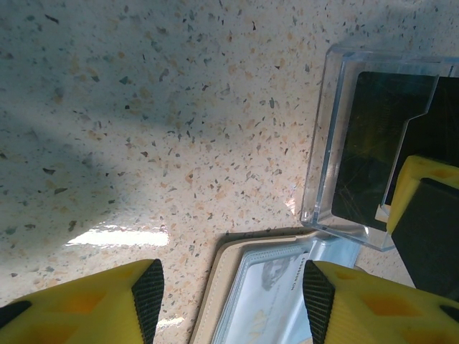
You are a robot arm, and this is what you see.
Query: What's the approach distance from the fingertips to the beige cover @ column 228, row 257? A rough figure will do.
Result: Estimated 4 cm.
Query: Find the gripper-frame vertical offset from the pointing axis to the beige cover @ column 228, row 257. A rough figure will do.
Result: It's 3 cm down.
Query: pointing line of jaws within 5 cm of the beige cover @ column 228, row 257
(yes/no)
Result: yes
